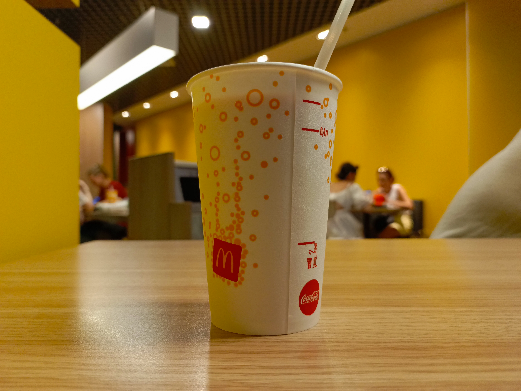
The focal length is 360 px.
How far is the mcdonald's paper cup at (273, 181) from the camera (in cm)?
21.1
